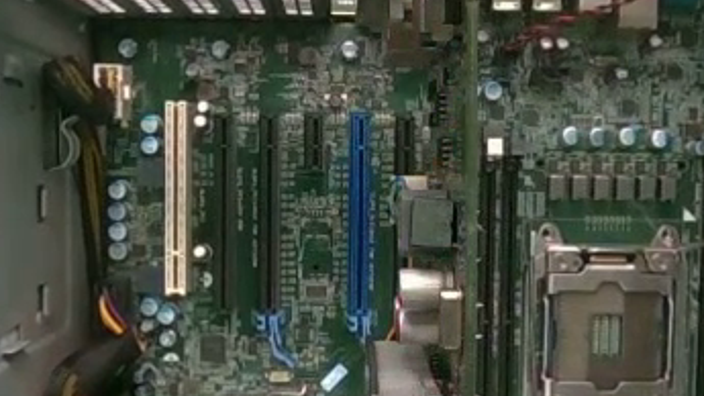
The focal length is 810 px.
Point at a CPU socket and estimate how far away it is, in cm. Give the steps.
Pixel: (600, 303)
Opposite edges: (527, 333), (674, 333)
Size in pixels = 674 − 527 = 147 px
Actual size ≈ 6.9 cm
Distance from the camera = focal length × actual size ÷ size in pixels = 810 × 6.9 ÷ 147 = 38.0 cm
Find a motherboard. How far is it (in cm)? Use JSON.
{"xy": [288, 223], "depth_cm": 36.5}
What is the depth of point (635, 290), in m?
0.369
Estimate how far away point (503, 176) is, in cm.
36.4
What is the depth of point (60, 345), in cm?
32.5
